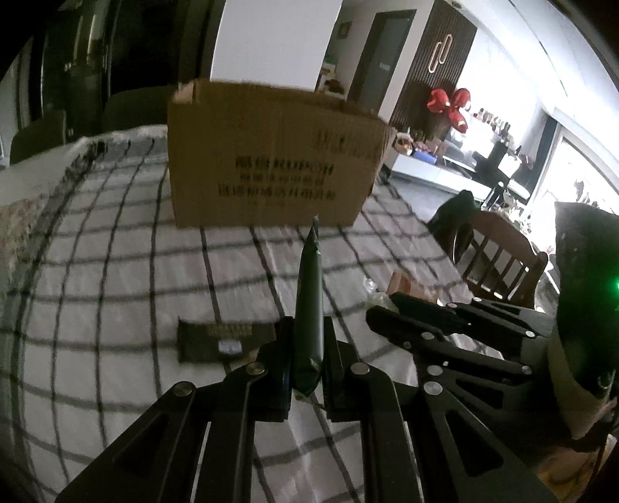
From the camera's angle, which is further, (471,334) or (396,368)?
(396,368)

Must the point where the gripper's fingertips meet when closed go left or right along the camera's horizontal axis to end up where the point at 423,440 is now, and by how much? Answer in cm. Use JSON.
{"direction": "right", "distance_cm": 3.6}

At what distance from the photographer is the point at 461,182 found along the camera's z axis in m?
2.367

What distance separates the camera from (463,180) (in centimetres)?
234.8

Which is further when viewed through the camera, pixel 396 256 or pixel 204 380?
pixel 396 256

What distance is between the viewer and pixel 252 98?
0.266m

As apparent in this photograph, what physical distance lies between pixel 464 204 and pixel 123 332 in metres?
0.580

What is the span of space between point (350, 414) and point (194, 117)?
0.223m

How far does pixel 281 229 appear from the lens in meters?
0.288

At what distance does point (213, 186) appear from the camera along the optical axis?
0.717 ft

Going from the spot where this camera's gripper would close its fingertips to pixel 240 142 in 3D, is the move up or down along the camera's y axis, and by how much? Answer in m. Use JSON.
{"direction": "up", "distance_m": 0.143}

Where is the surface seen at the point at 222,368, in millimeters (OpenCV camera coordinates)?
(-66, 83, 166)

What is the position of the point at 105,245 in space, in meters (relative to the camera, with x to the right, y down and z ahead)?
(-0.236, -0.021, 0.204)

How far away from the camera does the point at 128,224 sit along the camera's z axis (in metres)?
0.233

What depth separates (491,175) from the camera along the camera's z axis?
2540 millimetres

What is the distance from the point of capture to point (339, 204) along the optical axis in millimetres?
282

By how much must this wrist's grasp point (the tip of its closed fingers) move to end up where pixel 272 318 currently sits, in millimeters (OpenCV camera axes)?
(-30, 14, 77)

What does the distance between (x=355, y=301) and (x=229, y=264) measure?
13.5 centimetres

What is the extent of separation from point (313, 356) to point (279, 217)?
0.698 feet

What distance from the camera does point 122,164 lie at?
0.317 metres

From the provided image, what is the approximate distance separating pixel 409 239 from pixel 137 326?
0.369m

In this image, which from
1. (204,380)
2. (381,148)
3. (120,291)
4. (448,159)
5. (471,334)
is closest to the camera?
(471,334)

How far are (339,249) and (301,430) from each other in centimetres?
20.6

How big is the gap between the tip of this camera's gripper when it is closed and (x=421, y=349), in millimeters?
66

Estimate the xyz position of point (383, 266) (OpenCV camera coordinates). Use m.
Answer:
(0.096, 0.005, 0.288)

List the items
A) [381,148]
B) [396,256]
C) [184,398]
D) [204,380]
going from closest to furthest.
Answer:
[184,398] → [204,380] → [381,148] → [396,256]

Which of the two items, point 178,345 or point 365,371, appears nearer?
point 365,371
